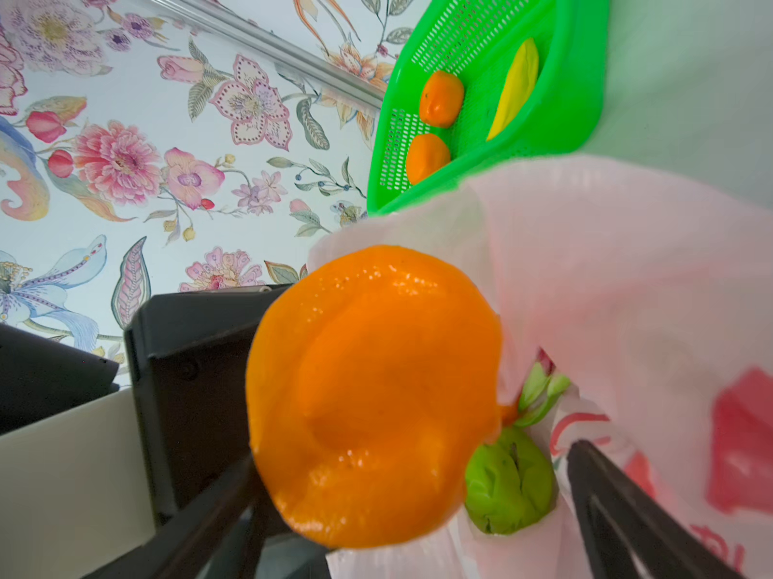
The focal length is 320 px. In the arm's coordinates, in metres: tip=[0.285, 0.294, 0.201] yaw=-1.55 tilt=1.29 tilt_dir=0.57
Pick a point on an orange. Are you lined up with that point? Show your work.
Orange: at (374, 390)
Where the gripper would land if it went straight down: (711, 456)
Error right in the picture ≈ 0.020 m, after correcting for the viewing angle (in raw pixels, the point is left of the landing spot)
Error up in the picture ≈ 0.014 m
Picture right, in the arm's axes = (cos(yaw), sin(yaw)) = (cos(-1.55), sin(-1.55)) = (0.021, -1.000)
Picture up, in the arm's axes = (-sin(yaw), cos(yaw)) = (1.000, 0.021)
Move = error right × picture right + error up × picture up = 0.020 × (0.021, -1.000) + 0.014 × (1.000, 0.021) = (0.014, -0.020) m
New position = tip + move = (0.285, 0.294) + (0.014, -0.020) = (0.299, 0.274) m
Distance to move = √(0.014² + (-0.020)²) = 0.024 m
Lined up (within 0.02 m)? 0.024 ≥ 0.02, so no
